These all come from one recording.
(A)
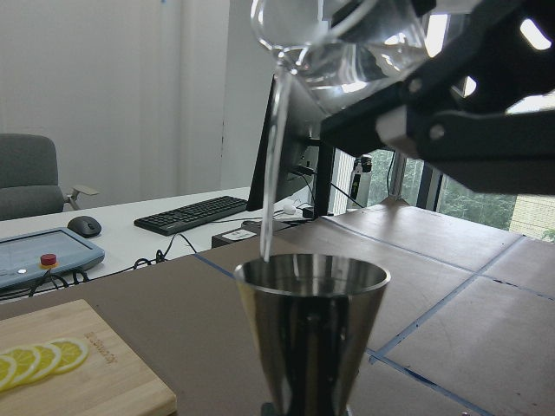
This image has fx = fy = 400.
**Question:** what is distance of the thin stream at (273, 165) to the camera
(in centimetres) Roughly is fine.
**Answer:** 21

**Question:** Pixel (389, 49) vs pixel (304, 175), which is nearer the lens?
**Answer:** pixel (389, 49)

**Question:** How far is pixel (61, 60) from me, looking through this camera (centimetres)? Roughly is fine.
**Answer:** 225

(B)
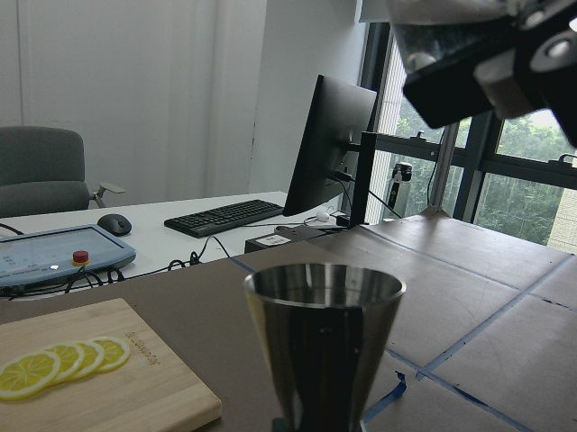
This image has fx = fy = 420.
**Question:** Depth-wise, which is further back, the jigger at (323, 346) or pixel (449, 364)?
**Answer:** pixel (449, 364)

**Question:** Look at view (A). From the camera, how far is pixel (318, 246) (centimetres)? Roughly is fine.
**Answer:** 87

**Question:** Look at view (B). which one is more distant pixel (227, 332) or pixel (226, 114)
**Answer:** pixel (226, 114)

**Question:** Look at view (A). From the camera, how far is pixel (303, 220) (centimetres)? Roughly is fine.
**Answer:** 127

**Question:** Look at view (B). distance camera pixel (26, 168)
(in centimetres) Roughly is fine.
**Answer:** 185

